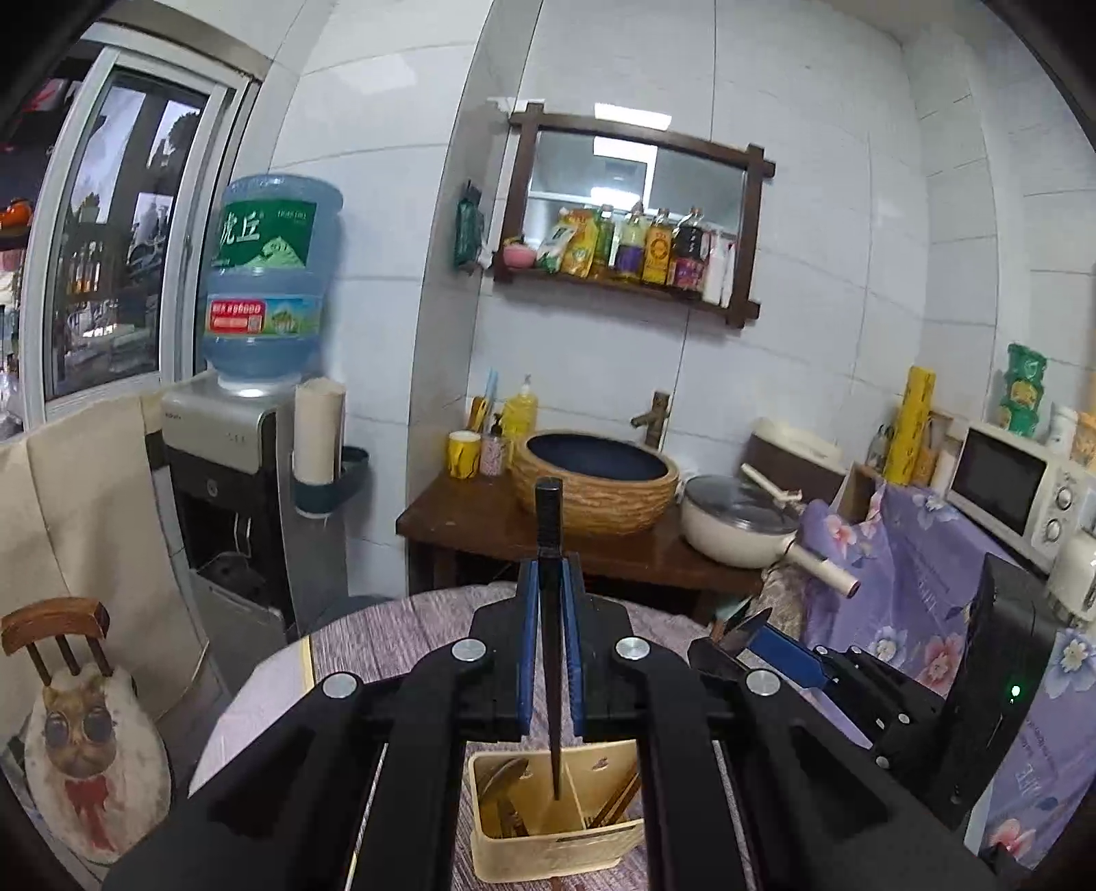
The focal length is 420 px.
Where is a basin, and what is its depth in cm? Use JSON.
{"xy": [618, 486], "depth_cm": 80.0}
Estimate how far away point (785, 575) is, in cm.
80.1
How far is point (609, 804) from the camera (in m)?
0.265
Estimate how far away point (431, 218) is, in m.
0.701
